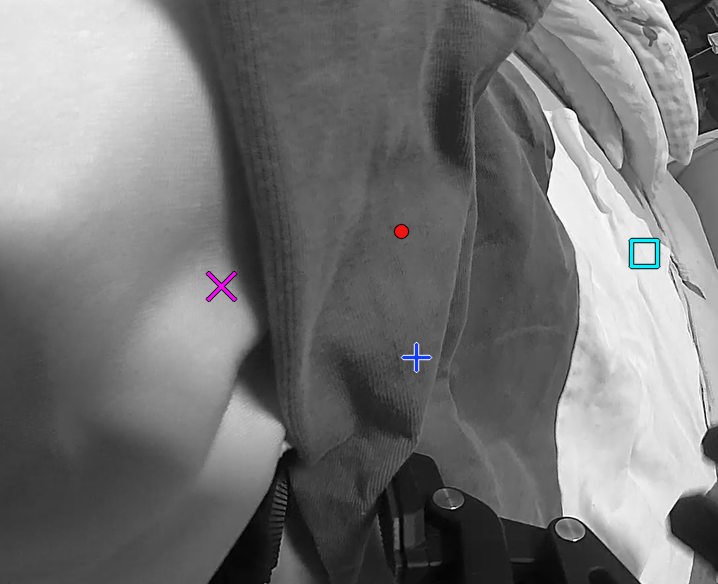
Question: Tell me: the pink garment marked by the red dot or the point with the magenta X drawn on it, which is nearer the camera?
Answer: The point with the magenta X drawn on it.

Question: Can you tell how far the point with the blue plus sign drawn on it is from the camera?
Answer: Roughly 2.9 inches.

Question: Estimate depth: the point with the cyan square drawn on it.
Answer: Roughly 17.6 inches.

